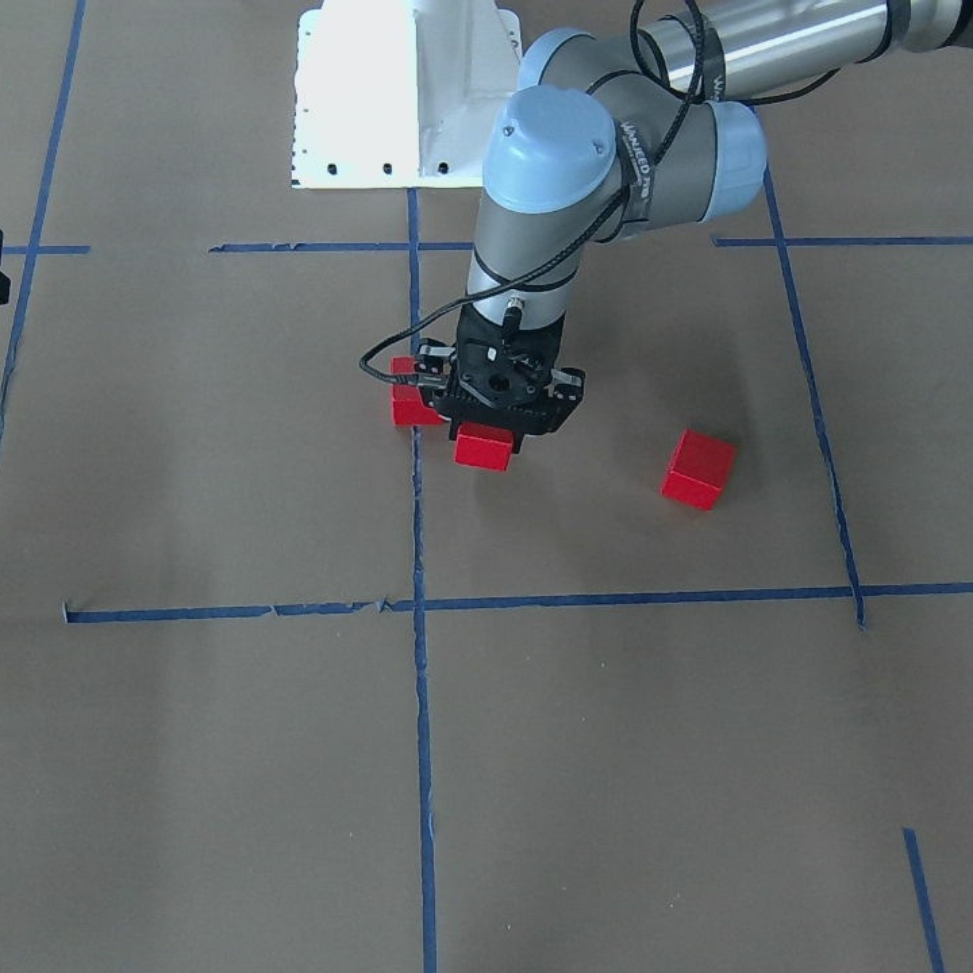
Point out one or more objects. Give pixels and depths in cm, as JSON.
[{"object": "wrinkled vertical blue tape", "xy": [789, 291], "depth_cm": 99.7}, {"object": "centre vertical blue tape", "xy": [426, 780], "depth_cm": 77.6}, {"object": "torn horizontal blue tape", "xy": [169, 614], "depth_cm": 82.0}]
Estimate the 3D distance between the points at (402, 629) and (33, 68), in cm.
79.5
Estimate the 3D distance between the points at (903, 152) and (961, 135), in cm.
8.0
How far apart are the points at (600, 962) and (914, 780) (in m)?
0.305
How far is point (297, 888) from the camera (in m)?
0.734
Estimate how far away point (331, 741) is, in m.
0.781
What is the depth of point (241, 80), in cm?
107.8
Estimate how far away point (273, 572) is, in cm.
84.3
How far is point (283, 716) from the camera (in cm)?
78.9
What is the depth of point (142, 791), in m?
0.762
